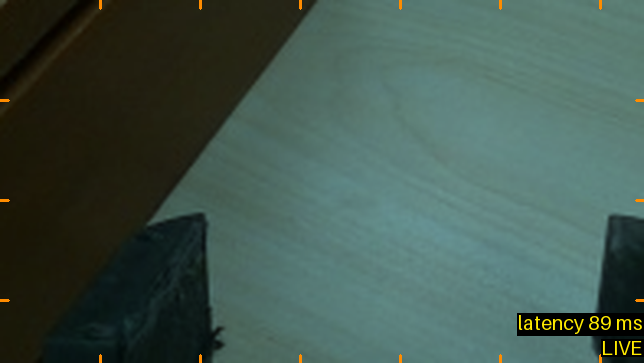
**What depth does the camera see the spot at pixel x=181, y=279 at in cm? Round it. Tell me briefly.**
Estimated at 8 centimetres.

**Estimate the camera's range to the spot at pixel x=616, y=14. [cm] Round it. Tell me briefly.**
About 18 centimetres.

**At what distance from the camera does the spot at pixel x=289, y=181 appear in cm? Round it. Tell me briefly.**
It's 16 centimetres away.

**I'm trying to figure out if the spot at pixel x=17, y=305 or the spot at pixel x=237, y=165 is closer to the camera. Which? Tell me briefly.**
Pretty sure it's the spot at pixel x=17, y=305.

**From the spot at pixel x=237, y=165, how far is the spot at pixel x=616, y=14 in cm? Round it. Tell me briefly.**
10 centimetres or so.

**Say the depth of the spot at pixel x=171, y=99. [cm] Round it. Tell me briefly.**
That's 14 centimetres.

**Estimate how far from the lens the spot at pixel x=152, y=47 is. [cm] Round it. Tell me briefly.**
Depth: 13 centimetres.

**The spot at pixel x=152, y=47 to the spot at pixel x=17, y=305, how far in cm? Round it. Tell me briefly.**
Best guess: 5 centimetres.

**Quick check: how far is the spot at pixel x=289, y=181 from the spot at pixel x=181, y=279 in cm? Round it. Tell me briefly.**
Approximately 7 centimetres.

